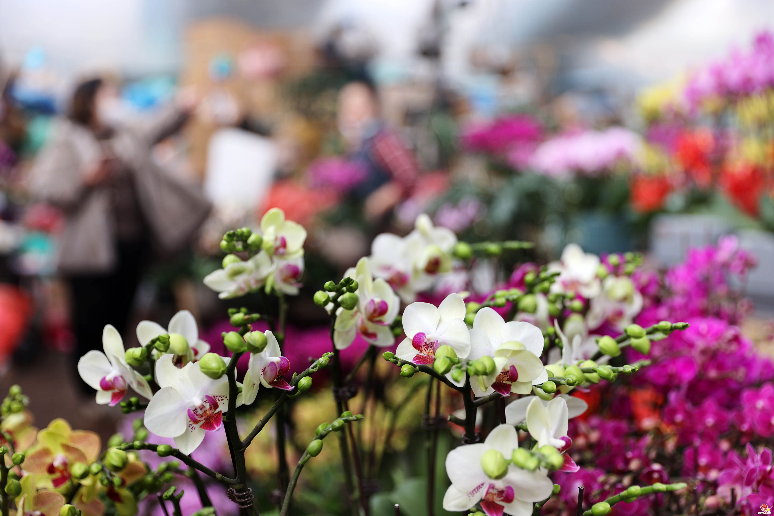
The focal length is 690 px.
Tell me if the white orchid flower located at (186, 404) would slide into a 3.9 centimeters opening without touching the sides.
no

Tell me if the cluster of green buds located at (637, 338) would slide into a 2 centimeters opening without touching the sides.
no

Tell me if the yellow flower located at (60, 452) would slide into a 3 centimeters opening without touching the sides.
no

What's the distance from my viewpoint to the yellow flower located at (60, 452)? (Unit: centimetres)
73.4 centimeters or so.

Depth-wise, the blurred person in background located at (112, 203) or the green stem located at (185, 461): which comes first?
The green stem is closest.

